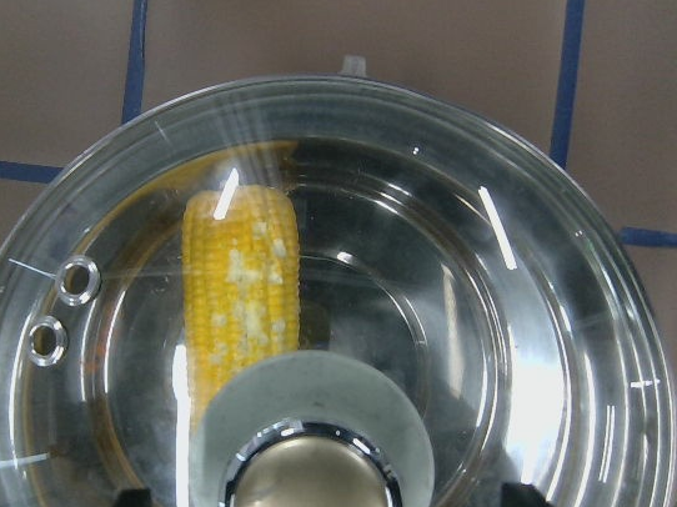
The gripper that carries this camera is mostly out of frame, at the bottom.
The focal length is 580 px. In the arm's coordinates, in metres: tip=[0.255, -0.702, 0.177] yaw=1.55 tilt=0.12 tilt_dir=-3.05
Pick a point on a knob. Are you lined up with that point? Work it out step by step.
Knob: pixel (312, 488)
Where the gripper would land: (322, 498)
Error right in the image ≈ -0.003 m
Error up in the image ≈ 0.009 m
Image right, in the arm's axes = (cos(yaw), sin(yaw)) = (cos(1.55), sin(1.55)) = (0.021, 1.000)
Image up, in the arm's axes = (-sin(yaw), cos(yaw)) = (-1.000, 0.021)
Move = error right × image right + error up × image up = -0.003 × (0.021, 1.000) + 0.009 × (-1.000, 0.021) = (-0.009, -0.003) m
Goal = tip + move = (0.255, -0.702) + (-0.009, -0.003) = (0.246, -0.705) m
Length of the move = √((-0.009)² + (-0.003)²) = 0.009 m
Lined up (within 0.02 m)? 0.009 < 0.02, so yes
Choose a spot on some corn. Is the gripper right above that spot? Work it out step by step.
Corn: pixel (239, 291)
Where the gripper would land: (322, 498)
Error right in the image ≈ -0.028 m
Error up in the image ≈ 0.058 m
Image right, in the arm's axes = (cos(yaw), sin(yaw)) = (cos(1.55), sin(1.55)) = (0.021, 1.000)
Image up, in the arm's axes = (-sin(yaw), cos(yaw)) = (-1.000, 0.021)
Move = error right × image right + error up × image up = -0.028 × (0.021, 1.000) + 0.058 × (-1.000, 0.021) = (-0.059, -0.027) m
Goal = tip + move = (0.255, -0.702) + (-0.059, -0.027) = (0.196, -0.729) m
Length of the move = √((-0.059)² + (-0.027)²) = 0.065 m
Lined up (within 0.02 m)? 0.065 ≥ 0.02, so no
